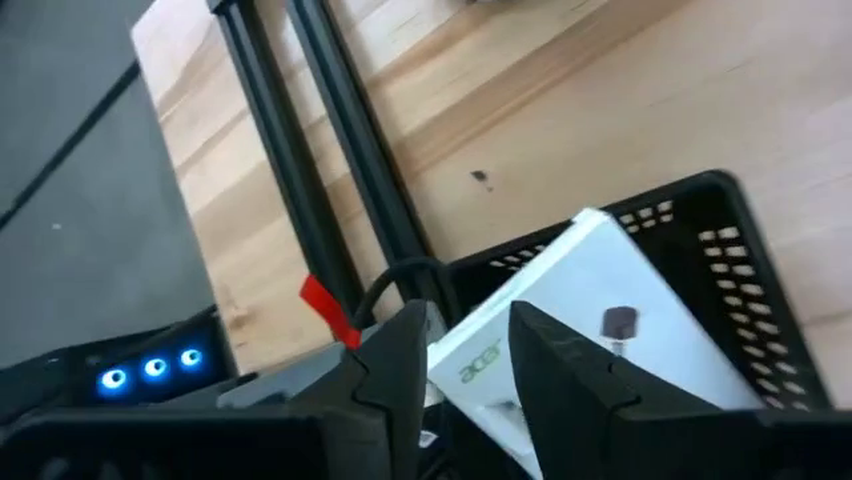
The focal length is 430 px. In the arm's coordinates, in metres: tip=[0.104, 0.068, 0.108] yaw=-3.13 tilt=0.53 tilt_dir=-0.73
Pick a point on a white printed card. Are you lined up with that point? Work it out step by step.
White printed card: at (626, 339)
Spot straight below the gripper: (528, 289)
Error right in the picture ≈ 0.038 m
Error up in the picture ≈ -0.022 m
Picture right, in the arm's axes = (cos(yaw), sin(yaw)) = (cos(-3.13), sin(-3.13)) = (-1.000, -0.012)
Picture up, in the arm's axes = (-sin(yaw), cos(yaw)) = (0.012, -1.000)
Move = error right · picture right + error up · picture up = 0.038 · (-1.000, -0.012) + (-0.022) · (0.012, -1.000) = (-0.038, 0.022) m
Goal = tip + move = (0.104, 0.068) + (-0.038, 0.022) = (0.066, 0.090) m
Length of the move = √((-0.038)² + 0.022²) = 0.044 m
Lined up (within 0.02 m)? 0.044 ≥ 0.02, so no
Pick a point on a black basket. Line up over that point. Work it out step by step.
Black basket: at (739, 288)
Spot straight below the gripper: (528, 289)
Error right in the picture ≈ 0.084 m
Error up in the picture ≈ -0.001 m
Picture right, in the arm's axes = (cos(yaw), sin(yaw)) = (cos(-3.13), sin(-3.13)) = (-1.000, -0.012)
Picture up, in the arm's axes = (-sin(yaw), cos(yaw)) = (0.012, -1.000)
Move = error right · picture right + error up · picture up = 0.084 · (-1.000, -0.012) + (-0.001) · (0.012, -1.000) = (-0.084, 0.000) m
Goal = tip + move = (0.104, 0.068) + (-0.084, 0.000) = (0.020, 0.068) m
Length of the move = √((-0.084)² + 0.000²) = 0.084 m
Already lined up (within 0.02 m)? 0.084 ≥ 0.02, so no
